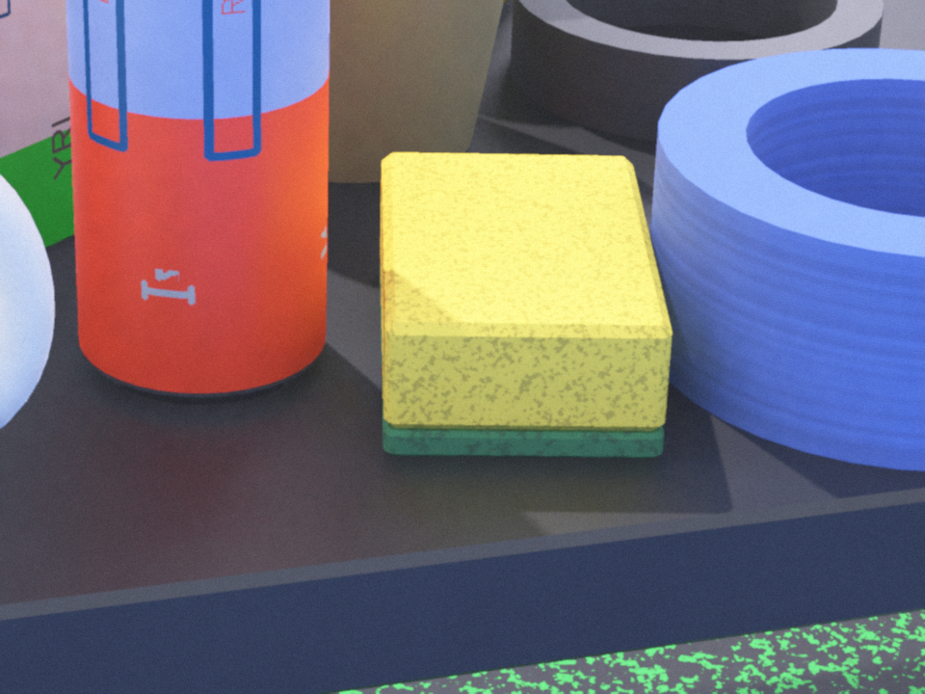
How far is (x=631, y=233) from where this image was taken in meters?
0.557

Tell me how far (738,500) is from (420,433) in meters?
0.065

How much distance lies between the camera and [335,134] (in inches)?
25.22

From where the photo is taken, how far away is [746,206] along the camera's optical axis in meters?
0.528

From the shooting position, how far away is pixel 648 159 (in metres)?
0.669

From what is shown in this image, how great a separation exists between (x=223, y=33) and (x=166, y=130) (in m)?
0.023

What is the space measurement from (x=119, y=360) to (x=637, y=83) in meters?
0.190

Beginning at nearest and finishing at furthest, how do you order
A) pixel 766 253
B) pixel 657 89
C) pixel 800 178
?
pixel 766 253
pixel 800 178
pixel 657 89

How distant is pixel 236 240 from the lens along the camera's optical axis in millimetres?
526

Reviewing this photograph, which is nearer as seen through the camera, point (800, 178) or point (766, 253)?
point (766, 253)

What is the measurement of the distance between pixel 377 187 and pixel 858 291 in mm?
167

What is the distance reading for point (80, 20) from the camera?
1.687ft

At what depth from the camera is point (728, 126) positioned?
0.565m

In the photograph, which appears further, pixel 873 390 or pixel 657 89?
pixel 657 89

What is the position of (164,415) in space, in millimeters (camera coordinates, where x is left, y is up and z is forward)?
(62, -14, 542)

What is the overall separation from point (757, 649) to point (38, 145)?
3.661ft

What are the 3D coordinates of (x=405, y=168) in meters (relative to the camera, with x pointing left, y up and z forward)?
(0.013, 0.040, 0.584)

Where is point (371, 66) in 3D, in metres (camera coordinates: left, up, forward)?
(0.022, 0.068, 0.629)

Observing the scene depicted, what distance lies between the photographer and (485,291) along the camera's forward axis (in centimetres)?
53.0

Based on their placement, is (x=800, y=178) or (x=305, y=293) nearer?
(x=305, y=293)

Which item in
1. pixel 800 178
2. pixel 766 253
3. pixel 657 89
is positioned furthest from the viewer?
pixel 657 89

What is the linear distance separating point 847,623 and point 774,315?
1.179m

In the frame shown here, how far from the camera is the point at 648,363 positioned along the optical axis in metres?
0.521
